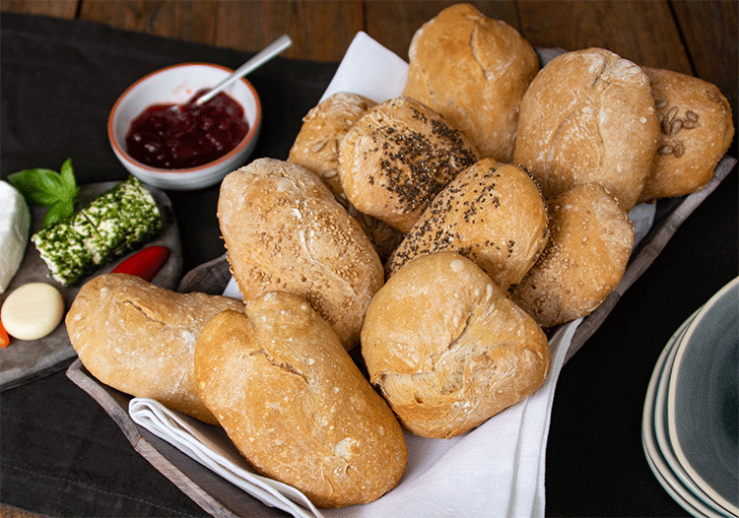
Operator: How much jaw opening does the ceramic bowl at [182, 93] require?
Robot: 11.5 centimetres
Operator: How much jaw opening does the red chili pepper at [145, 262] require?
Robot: 2.0 centimetres
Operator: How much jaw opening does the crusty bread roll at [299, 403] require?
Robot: 7.4 centimetres
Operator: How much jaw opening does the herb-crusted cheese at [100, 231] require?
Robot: 4.0 centimetres
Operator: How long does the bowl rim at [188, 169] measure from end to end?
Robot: 11.0 centimetres
